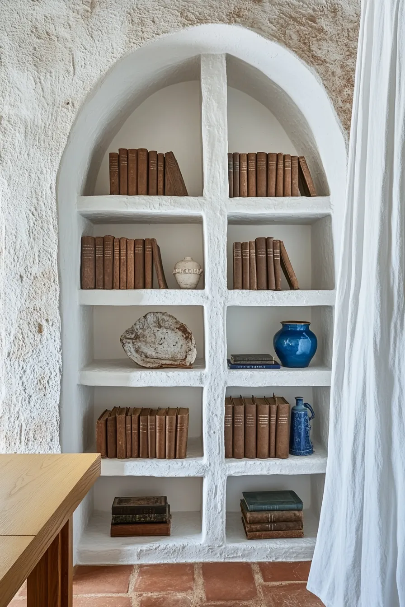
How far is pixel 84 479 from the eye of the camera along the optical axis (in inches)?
45.1

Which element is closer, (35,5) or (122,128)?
(35,5)

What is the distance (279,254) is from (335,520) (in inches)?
49.9

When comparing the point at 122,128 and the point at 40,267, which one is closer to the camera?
the point at 40,267

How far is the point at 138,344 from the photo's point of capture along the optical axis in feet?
7.67

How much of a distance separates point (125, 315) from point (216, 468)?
983 millimetres

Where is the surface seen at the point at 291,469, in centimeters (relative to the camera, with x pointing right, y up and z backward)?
(44, -83, -226)

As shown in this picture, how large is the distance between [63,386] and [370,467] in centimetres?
137

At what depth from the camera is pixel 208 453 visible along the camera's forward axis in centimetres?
225

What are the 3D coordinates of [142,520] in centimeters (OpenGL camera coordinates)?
(-31, -112, -232)

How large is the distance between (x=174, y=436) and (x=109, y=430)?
33 cm

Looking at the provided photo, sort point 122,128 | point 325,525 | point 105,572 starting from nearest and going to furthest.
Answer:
point 325,525 < point 105,572 < point 122,128

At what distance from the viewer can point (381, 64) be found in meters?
1.57

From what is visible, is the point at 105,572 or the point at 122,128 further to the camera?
the point at 122,128

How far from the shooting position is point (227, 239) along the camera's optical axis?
2650 millimetres

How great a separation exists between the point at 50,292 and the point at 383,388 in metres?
1.48

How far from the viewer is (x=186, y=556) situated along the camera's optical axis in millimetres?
2238

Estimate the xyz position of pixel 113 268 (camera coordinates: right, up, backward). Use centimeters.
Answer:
(-46, 18, -232)

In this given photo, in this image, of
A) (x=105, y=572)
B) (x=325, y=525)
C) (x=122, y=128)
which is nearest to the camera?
(x=325, y=525)

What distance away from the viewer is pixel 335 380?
1.77 m

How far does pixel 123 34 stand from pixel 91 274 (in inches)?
44.6

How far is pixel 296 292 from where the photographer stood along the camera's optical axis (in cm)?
229

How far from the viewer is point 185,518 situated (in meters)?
2.50
